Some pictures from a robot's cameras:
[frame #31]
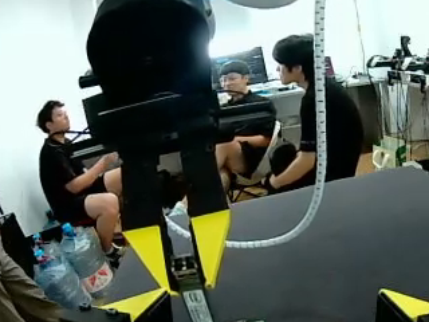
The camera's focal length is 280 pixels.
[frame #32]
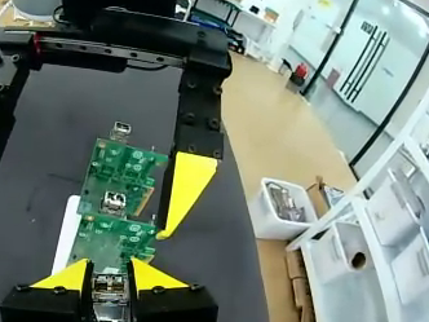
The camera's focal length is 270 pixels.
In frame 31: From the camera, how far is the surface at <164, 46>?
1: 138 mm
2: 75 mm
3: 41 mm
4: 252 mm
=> 1
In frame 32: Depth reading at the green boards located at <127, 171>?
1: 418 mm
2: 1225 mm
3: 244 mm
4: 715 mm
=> 3
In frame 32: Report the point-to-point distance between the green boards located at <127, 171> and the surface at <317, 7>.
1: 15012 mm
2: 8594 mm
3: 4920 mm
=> 3
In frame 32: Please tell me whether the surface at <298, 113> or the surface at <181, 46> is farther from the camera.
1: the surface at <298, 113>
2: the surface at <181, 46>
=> 1
